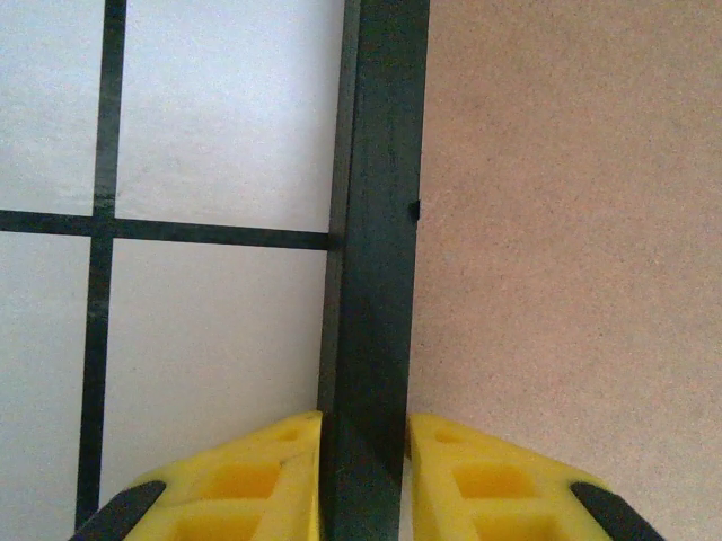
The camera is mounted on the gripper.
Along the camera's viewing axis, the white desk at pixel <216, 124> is 9 cm out.
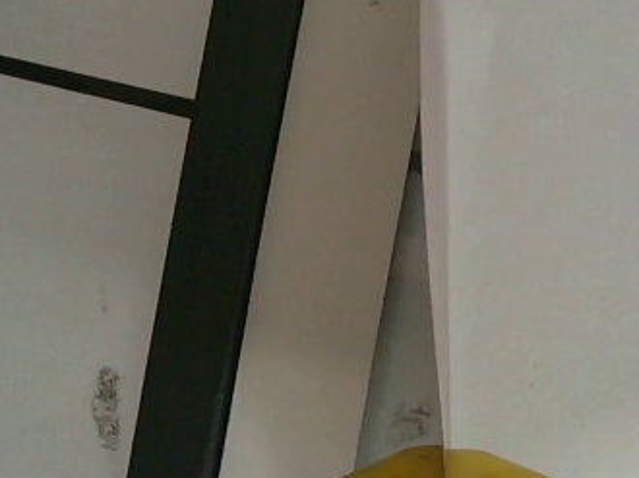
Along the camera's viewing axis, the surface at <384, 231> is 15 cm out.
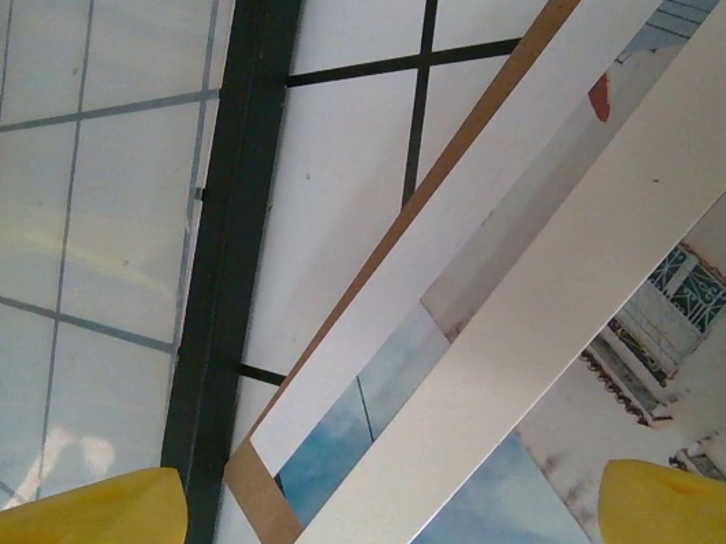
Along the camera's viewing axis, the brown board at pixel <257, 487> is 18 cm out.
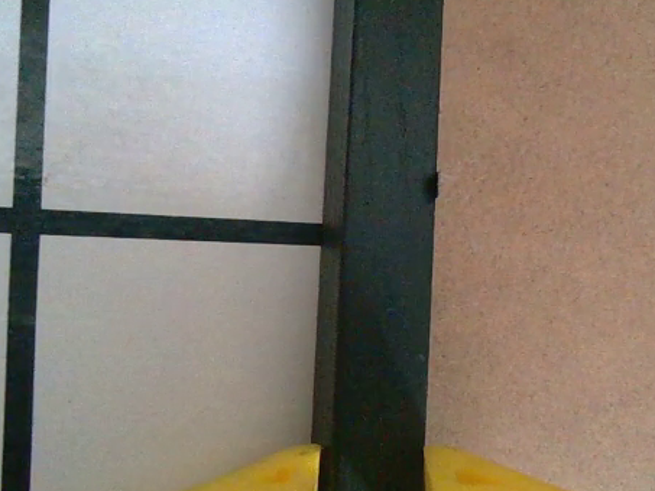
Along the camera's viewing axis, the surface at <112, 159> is 9 cm out.
